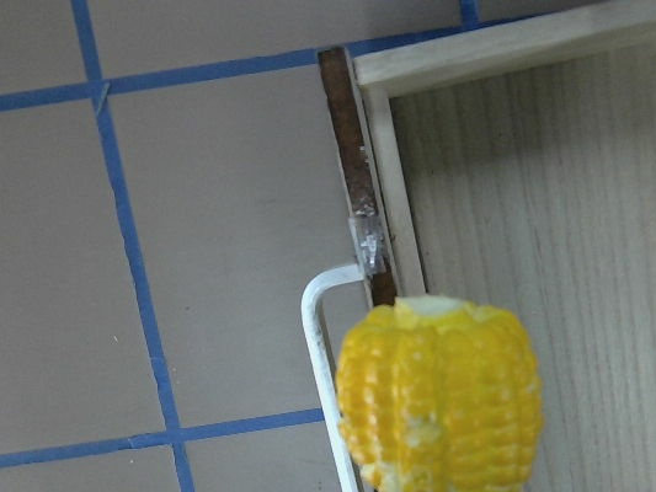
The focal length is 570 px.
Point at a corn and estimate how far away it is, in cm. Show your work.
Location: (438, 386)
Opposite edges: (349, 450), (537, 438)
Size in the image = sqrt((537 - 349)^2 + (450 - 438)^2) = 188 px
Physical size: about 4.2 cm
Depth = focal length * physical size / size in the image = 570 * 4.2 / 188 = 12.7 cm
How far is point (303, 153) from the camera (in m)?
0.376
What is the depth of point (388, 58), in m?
0.206
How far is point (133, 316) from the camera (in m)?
0.395
